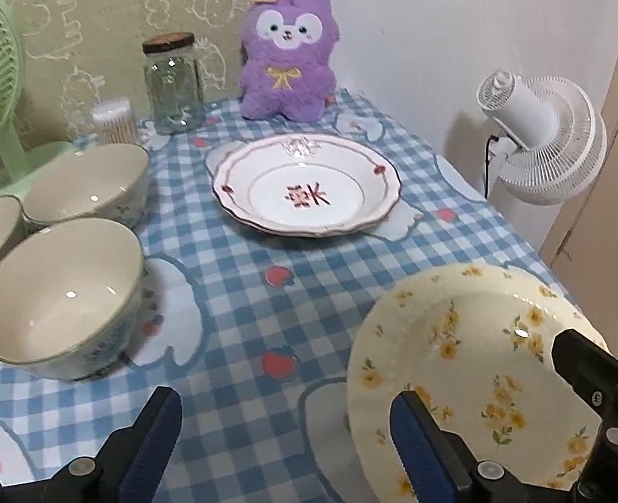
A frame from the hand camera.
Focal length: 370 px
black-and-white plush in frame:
no
pixel of the purple plush:
(289,49)
